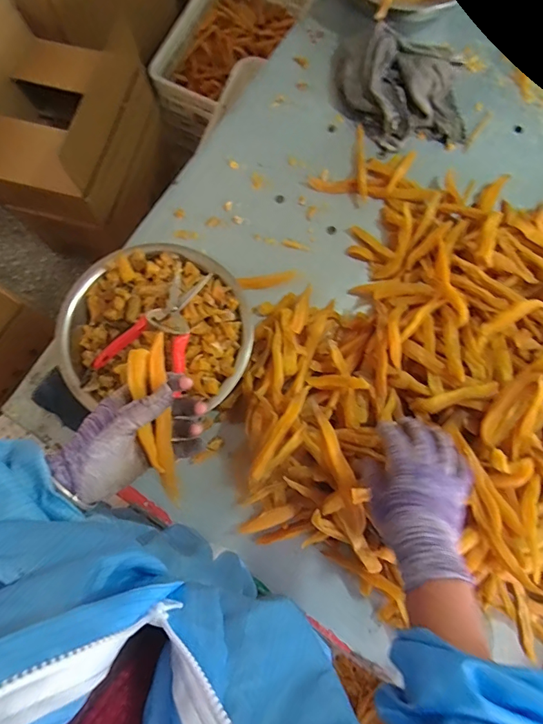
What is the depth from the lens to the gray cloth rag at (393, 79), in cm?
73.8
